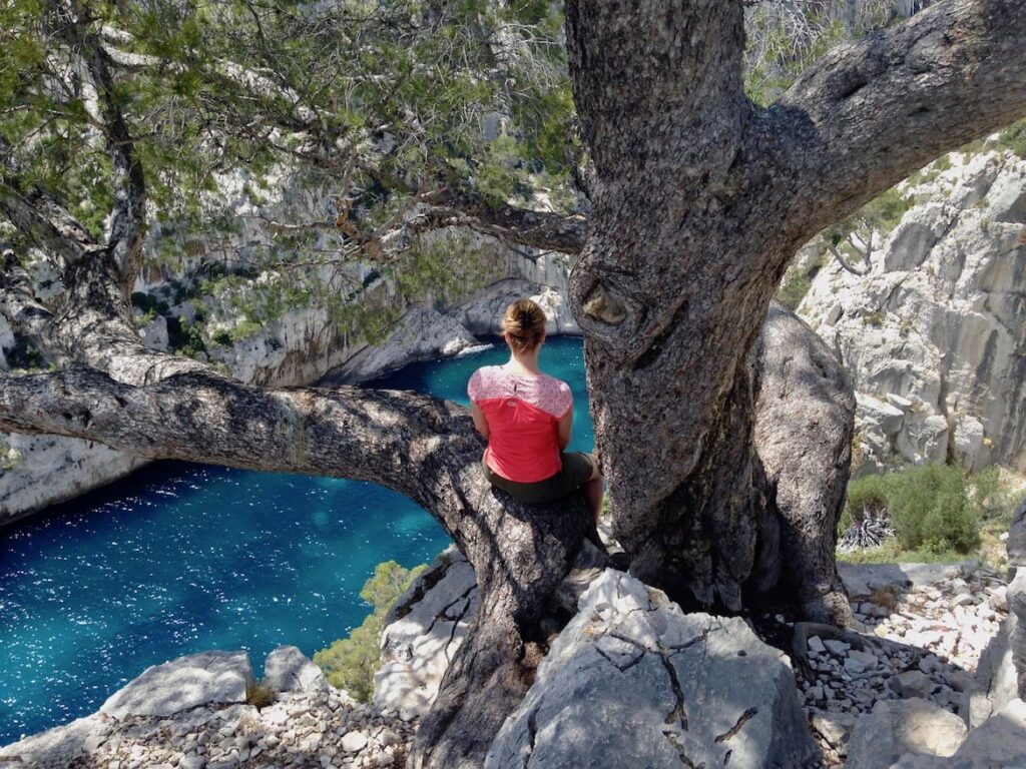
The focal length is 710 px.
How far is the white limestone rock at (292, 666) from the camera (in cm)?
394.3
